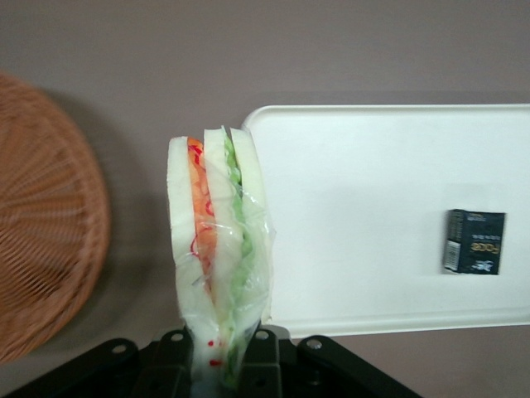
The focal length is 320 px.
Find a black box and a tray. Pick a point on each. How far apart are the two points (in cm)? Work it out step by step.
Black box: at (474, 244), depth ≈ 35.6 cm
Tray: at (365, 180), depth ≈ 37.2 cm
Difference in the image plane ≈ 13.7 cm
Depth difference = 37.2 - 35.6 = 1.6 cm
Straight-line distance = √(difference in the image plane² + depth difference²) = √(13.7² + 1.6²) = 13.8 cm
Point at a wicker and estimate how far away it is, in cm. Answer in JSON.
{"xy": [54, 199], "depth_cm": 34.1}
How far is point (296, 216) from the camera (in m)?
0.37
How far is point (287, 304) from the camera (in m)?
0.37
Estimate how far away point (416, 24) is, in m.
0.37
